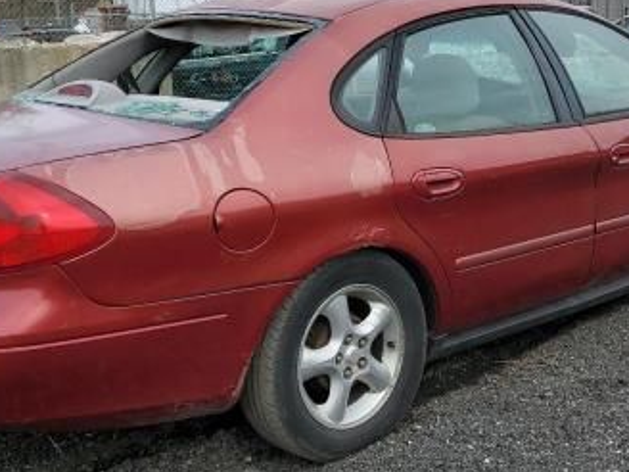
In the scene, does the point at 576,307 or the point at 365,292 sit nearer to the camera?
the point at 365,292

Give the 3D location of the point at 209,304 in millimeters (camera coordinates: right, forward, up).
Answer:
(-293, 2701, -190)

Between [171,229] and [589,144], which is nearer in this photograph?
[171,229]

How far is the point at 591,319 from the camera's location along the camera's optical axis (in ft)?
14.1

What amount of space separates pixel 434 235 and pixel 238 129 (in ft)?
2.55

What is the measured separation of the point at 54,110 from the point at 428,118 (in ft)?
4.14

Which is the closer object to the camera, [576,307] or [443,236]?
[443,236]

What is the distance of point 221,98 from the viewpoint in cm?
310

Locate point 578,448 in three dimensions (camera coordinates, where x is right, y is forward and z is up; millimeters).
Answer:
(866, 3187, -695)

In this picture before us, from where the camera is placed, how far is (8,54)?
9400 mm

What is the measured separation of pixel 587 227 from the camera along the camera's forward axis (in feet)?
12.1

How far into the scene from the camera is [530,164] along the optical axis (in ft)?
11.3

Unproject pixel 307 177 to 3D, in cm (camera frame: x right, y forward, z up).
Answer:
(-2, 285, 17)

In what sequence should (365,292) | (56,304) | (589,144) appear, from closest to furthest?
(56,304), (365,292), (589,144)

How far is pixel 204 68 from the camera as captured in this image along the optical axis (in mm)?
3539

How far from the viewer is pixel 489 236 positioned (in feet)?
11.0

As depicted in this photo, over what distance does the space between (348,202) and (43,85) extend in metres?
1.55

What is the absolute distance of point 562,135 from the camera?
361cm

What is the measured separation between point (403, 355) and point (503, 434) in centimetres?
45

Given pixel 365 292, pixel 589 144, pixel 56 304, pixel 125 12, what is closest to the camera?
pixel 56 304

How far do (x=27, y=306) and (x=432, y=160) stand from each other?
1.39 meters

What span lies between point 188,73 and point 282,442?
1.45 m

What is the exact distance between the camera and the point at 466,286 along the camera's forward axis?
3.33m
